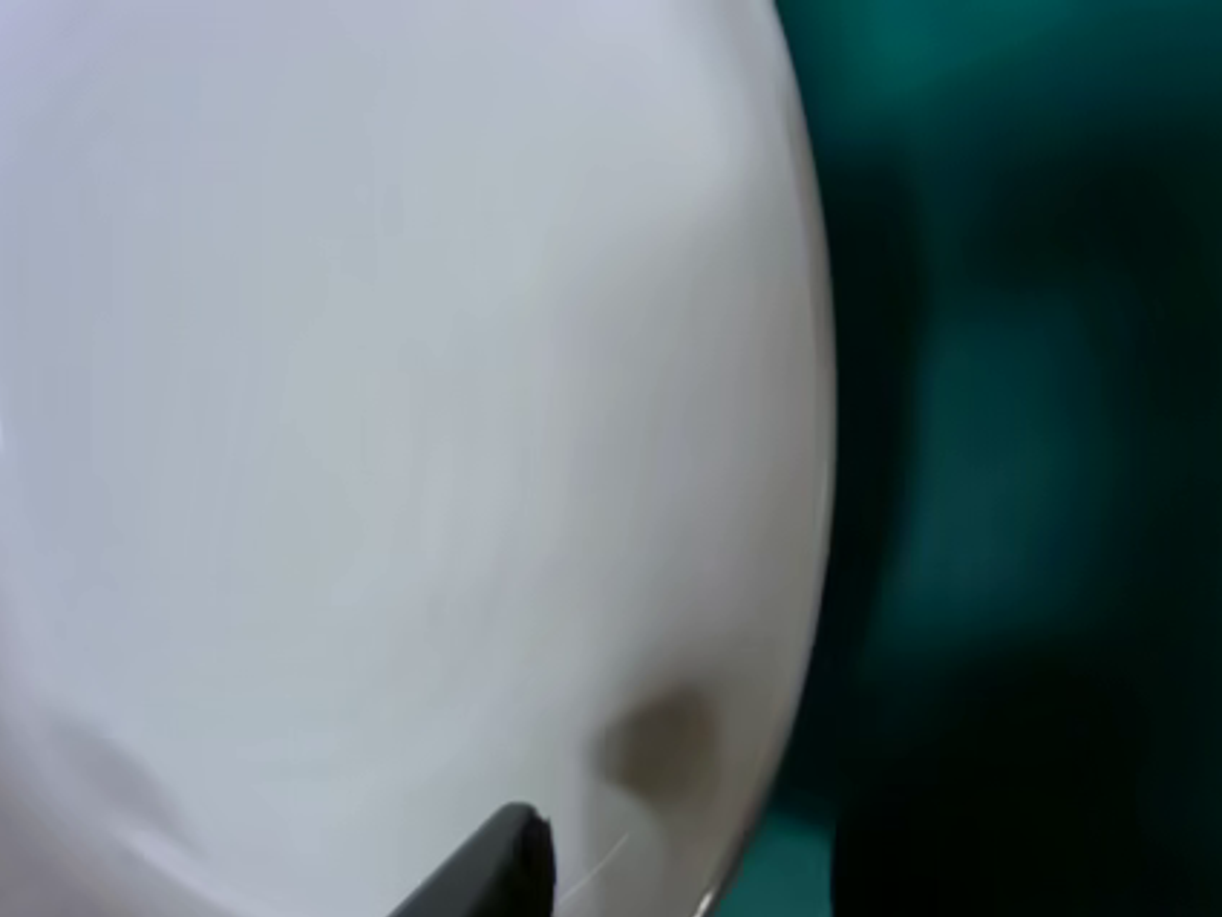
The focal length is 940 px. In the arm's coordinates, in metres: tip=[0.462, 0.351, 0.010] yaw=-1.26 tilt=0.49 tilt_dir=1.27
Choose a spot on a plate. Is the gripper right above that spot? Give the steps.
Plate: pixel (304, 335)
Where the gripper would land: (710, 832)
Error right in the image ~ -0.058 m
Error up in the image ~ 0.052 m
Image right, in the arm's axes = (cos(yaw), sin(yaw)) = (cos(-1.26), sin(-1.26)) = (0.306, -0.952)
Image up, in the arm's axes = (-sin(yaw), cos(yaw)) = (0.952, 0.306)
Move = error right * image right + error up * image up = -0.058 * (0.306, -0.952) + 0.052 * (0.952, 0.306) = (0.032, 0.071) m
Goal = tip + move = (0.462, 0.351) + (0.032, 0.071) = (0.494, 0.422) m
Length of the move = sqrt(0.032**2 + 0.071**2) = 0.078 m
Lined up (within 0.02 m)? 0.078 >= 0.02, so no
